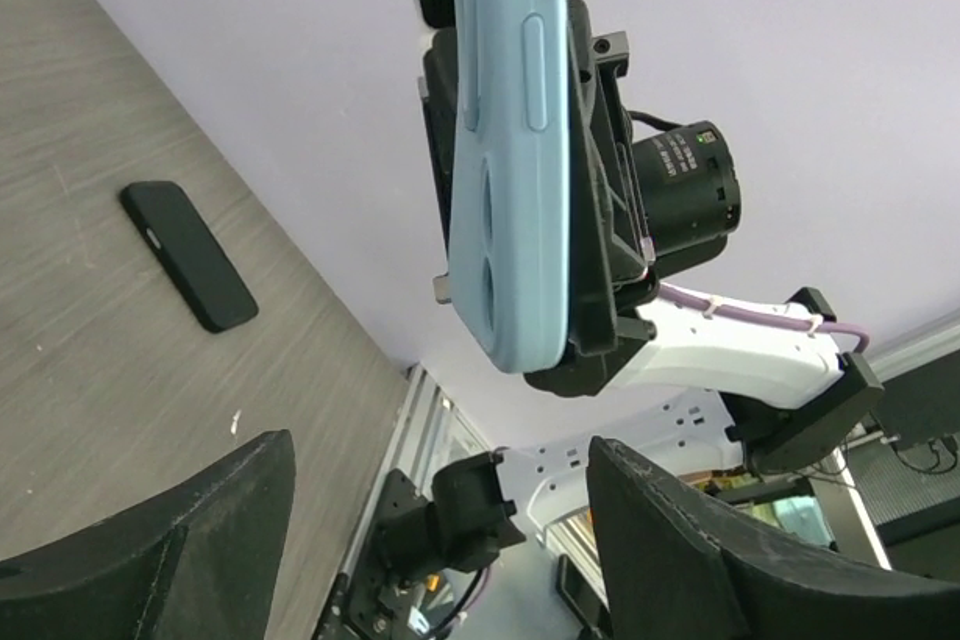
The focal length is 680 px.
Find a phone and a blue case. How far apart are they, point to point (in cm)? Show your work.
Phone: pixel (158, 205), depth ≈ 60.5 cm
Blue case: pixel (511, 131), depth ≈ 11.4 cm
Offset in the image plane ≈ 29.1 cm
Depth offset = 60.5 - 11.4 = 49.1 cm
Distance = √(offset in the image plane² + depth offset²) = √(29.1² + 49.1²) = 57.1 cm
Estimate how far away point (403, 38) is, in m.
0.704
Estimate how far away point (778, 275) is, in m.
0.780
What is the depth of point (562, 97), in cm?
11.3
